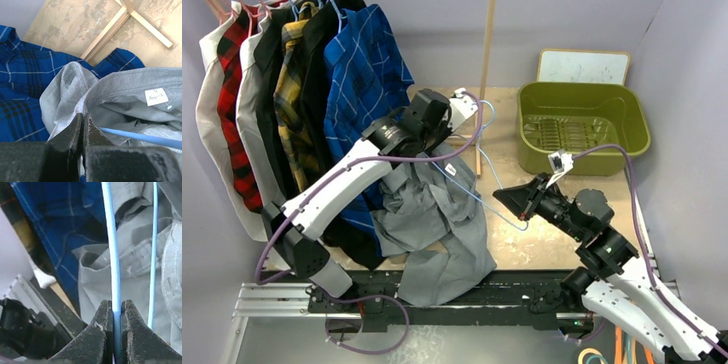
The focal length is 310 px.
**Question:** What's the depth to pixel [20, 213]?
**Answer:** About 55.3 centimetres.

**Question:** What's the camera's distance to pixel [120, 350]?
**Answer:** About 8.9 centimetres.

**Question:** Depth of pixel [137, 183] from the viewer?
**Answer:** About 38.9 centimetres.

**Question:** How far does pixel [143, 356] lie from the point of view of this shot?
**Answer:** About 7.9 centimetres.

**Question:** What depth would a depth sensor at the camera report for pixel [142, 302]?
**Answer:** About 38.9 centimetres.

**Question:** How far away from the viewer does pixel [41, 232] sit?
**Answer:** About 45.2 centimetres.

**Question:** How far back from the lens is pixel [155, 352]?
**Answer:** About 8.2 centimetres.

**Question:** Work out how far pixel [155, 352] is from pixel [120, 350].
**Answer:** About 1.2 centimetres.

